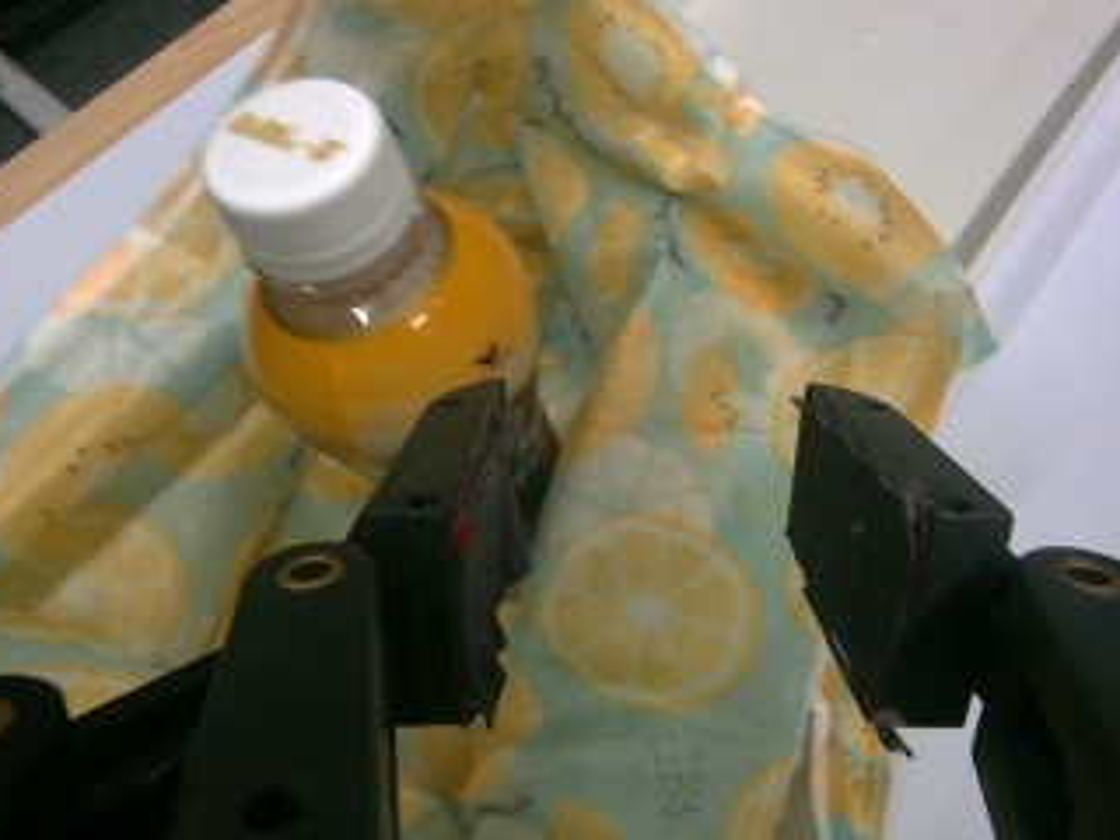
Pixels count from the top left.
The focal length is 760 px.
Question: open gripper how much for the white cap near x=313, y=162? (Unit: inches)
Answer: 1.1 inches

